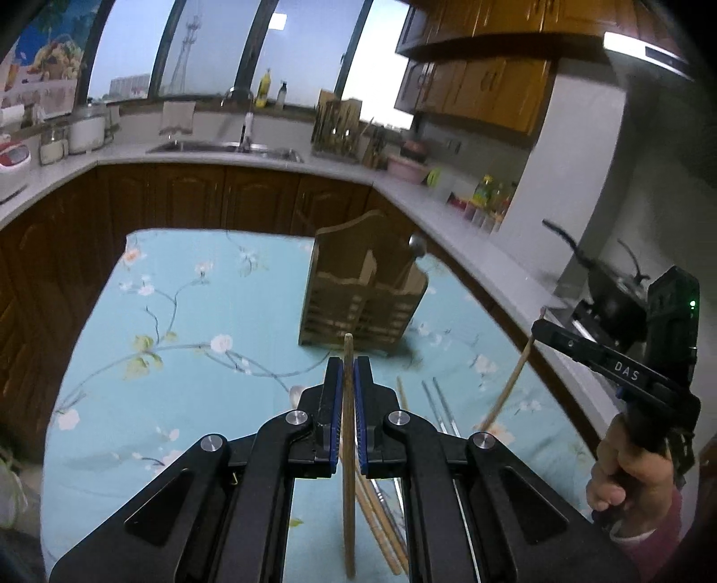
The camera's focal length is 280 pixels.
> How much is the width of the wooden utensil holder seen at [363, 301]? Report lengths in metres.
0.146
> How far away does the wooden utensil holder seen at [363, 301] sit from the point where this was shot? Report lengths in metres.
0.341
